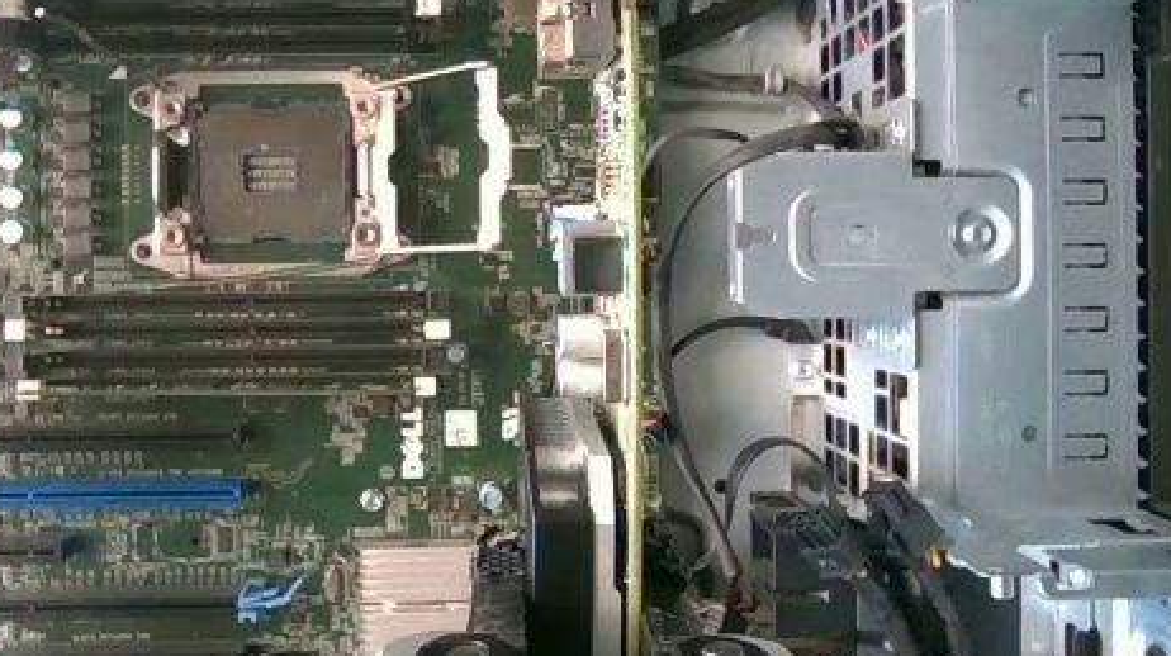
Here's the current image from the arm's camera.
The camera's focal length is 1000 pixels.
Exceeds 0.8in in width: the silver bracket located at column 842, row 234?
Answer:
yes
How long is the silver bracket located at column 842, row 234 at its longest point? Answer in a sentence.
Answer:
Along its longest axis, the silver bracket located at column 842, row 234 measures 3.4in.
